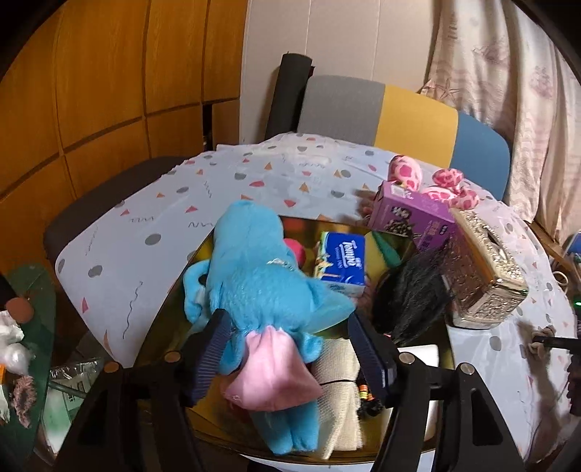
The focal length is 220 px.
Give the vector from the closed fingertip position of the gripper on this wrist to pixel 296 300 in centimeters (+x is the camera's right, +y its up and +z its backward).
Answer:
(0.6, 0.1, -3.1)

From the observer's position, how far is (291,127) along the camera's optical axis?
104.5 cm

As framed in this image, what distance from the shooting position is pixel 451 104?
74.0 cm

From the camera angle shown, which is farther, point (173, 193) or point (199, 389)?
point (173, 193)

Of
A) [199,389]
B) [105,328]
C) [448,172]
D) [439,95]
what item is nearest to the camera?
[199,389]

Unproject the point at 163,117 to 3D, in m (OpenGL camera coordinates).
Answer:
(-0.547, 0.597, -0.735)

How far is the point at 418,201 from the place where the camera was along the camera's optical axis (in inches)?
10.88

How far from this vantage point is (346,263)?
0.741 ft

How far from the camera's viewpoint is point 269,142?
778 mm

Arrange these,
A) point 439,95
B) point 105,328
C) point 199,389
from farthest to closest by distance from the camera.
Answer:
point 439,95 > point 105,328 > point 199,389

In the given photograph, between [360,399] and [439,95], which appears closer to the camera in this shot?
[360,399]

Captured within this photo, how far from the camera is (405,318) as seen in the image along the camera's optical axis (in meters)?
0.174

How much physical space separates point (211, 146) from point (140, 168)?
61.9 cm

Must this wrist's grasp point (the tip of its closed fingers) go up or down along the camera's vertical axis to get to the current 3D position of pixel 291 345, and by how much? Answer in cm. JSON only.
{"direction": "down", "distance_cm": 3.1}

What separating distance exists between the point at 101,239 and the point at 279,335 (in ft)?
1.329

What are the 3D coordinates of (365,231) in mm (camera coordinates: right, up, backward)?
(108, 31, -300)

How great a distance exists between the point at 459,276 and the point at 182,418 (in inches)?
13.10

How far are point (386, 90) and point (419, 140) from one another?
0.934ft

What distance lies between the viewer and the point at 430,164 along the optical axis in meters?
0.742

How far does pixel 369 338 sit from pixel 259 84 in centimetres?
152.4

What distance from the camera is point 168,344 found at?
7.46 inches

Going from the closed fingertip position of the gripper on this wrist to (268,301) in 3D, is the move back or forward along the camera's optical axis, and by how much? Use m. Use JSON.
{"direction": "forward", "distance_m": 0.021}

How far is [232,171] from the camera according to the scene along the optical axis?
537 mm

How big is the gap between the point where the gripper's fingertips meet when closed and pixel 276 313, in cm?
2.4

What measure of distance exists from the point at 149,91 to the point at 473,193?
109.1 cm

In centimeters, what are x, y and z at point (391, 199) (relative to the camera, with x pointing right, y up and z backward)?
(13.9, 7.3, -27.4)

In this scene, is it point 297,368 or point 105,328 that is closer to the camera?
point 297,368
